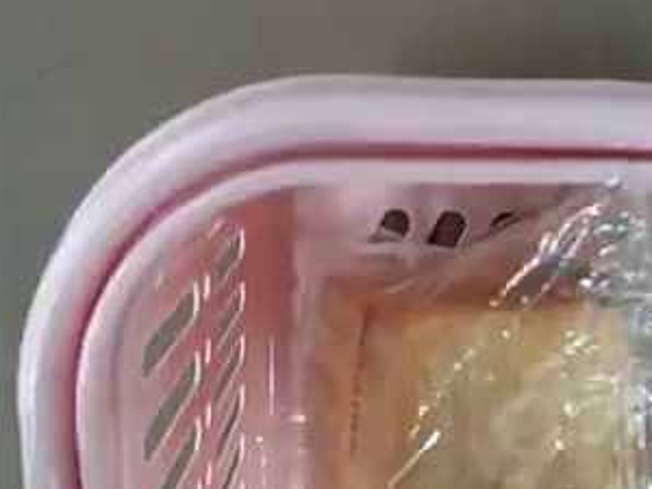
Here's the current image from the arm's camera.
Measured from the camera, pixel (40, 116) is 0.271 meters away.
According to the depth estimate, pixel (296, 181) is 0.125 meters from the camera.
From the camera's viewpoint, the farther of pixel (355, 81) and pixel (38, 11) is pixel (38, 11).
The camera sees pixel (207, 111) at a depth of 0.124 meters.
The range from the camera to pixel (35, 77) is 0.269 meters.
